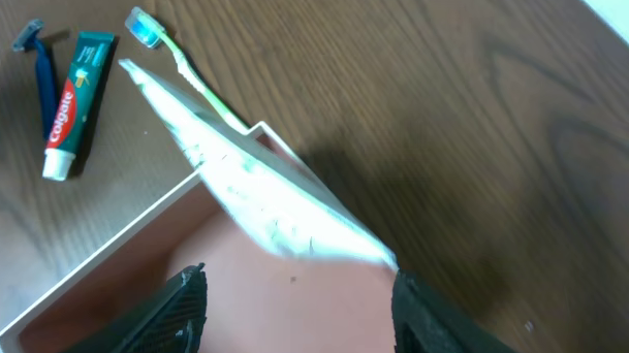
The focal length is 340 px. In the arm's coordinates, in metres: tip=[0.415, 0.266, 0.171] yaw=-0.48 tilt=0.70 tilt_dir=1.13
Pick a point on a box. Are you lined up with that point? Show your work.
Box: at (294, 309)
Where the gripper would land if it went straight down: (303, 276)
Error right in the picture ≈ -0.007 m
Error up in the picture ≈ -0.024 m
Picture right, in the arm's axes = (cos(yaw), sin(yaw)) = (cos(-0.48), sin(-0.48)) = (0.887, -0.462)
Picture up, in the arm's axes = (-sin(yaw), cos(yaw)) = (0.462, 0.887)
Move = error right × picture right + error up × picture up = -0.007 × (0.887, -0.462) + (-0.024) × (0.462, 0.887) = (-0.017, -0.018) m
Target = tip + move = (0.415, 0.266) + (-0.017, -0.018) = (0.398, 0.248) m
Distance to move = √((-0.017)² + (-0.018)²) = 0.025 m
Lined up (within 0.02 m)? 0.025 ≥ 0.02, so no
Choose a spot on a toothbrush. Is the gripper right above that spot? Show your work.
Toothbrush: at (150, 33)
Where the gripper would land if it went straight down: (303, 276)
Error right in the picture ≈ -0.144 m
Error up in the picture ≈ 0.217 m
Picture right, in the arm's axes = (cos(yaw), sin(yaw)) = (cos(-0.48), sin(-0.48)) = (0.887, -0.462)
Picture up, in the arm's axes = (-sin(yaw), cos(yaw)) = (0.462, 0.887)
Move = error right × picture right + error up × picture up = -0.144 × (0.887, -0.462) + 0.217 × (0.462, 0.887) = (-0.027, 0.259) m
Target = tip + move = (0.415, 0.266) + (-0.027, 0.259) = (0.388, 0.525) m
Distance to move = √((-0.027)² + 0.259²) = 0.260 m
Lined up (within 0.02 m)? 0.260 ≥ 0.02, so no
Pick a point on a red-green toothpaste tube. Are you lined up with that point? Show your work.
Red-green toothpaste tube: at (93, 46)
Where the gripper would land if it went straight down: (303, 276)
Error right in the picture ≈ -0.198 m
Error up in the picture ≈ 0.206 m
Picture right, in the arm's axes = (cos(yaw), sin(yaw)) = (cos(-0.48), sin(-0.48)) = (0.887, -0.462)
Picture up, in the arm's axes = (-sin(yaw), cos(yaw)) = (0.462, 0.887)
Move = error right × picture right + error up × picture up = -0.198 × (0.887, -0.462) + 0.206 × (0.462, 0.887) = (-0.080, 0.274) m
Target = tip + move = (0.415, 0.266) + (-0.080, 0.274) = (0.335, 0.540) m
Distance to move = √((-0.080)² + 0.274²) = 0.285 m
Lined up (within 0.02 m)? 0.285 ≥ 0.02, so no
